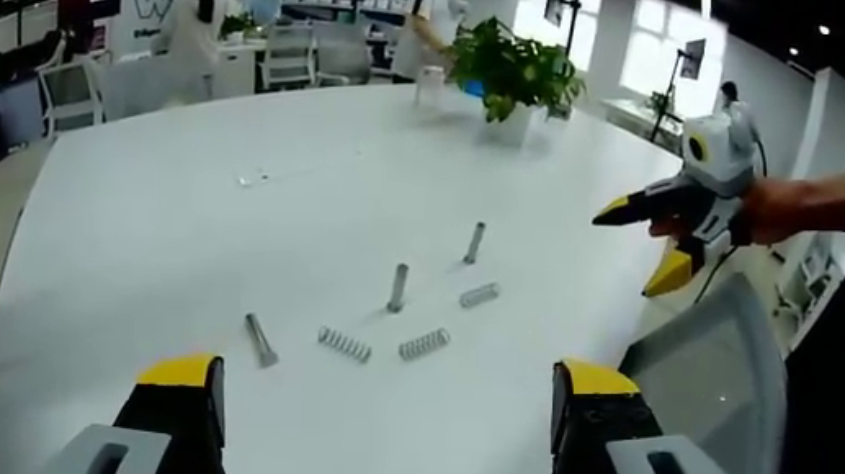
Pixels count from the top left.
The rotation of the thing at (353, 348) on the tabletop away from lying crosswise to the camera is 20 degrees.
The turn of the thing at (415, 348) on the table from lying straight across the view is 32 degrees.
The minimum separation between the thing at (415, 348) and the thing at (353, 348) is 2.8 cm.
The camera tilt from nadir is 55 degrees.
